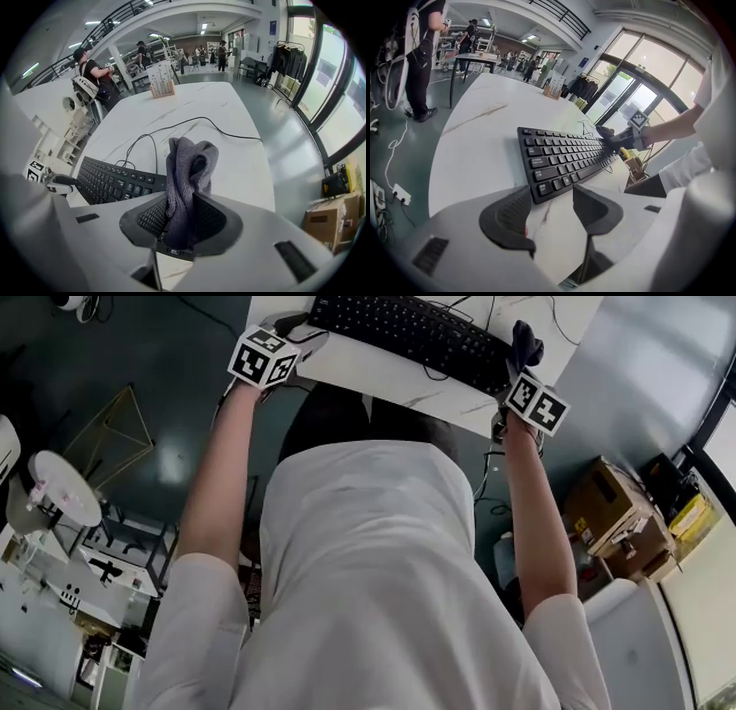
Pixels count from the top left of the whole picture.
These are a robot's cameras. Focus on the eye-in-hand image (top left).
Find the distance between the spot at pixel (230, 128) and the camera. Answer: 0.191 metres
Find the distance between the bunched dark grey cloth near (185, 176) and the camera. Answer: 0.087 metres
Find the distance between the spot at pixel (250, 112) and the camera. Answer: 1.261 metres
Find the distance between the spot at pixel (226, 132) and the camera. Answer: 0.187 metres
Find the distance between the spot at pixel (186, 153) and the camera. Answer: 0.098 metres
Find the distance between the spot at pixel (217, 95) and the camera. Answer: 0.278 metres
